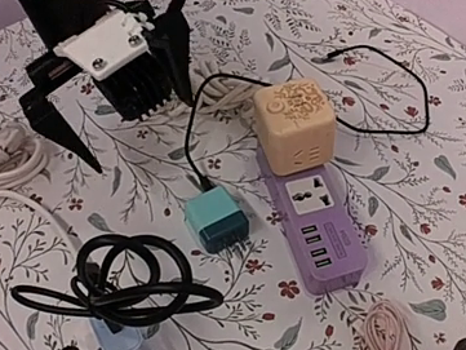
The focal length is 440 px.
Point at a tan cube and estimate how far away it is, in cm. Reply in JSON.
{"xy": [294, 113], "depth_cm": 34.7}
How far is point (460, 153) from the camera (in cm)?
44.4
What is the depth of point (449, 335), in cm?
31.7
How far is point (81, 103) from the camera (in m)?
0.479
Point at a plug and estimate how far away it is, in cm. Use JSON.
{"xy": [214, 218], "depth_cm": 35.6}
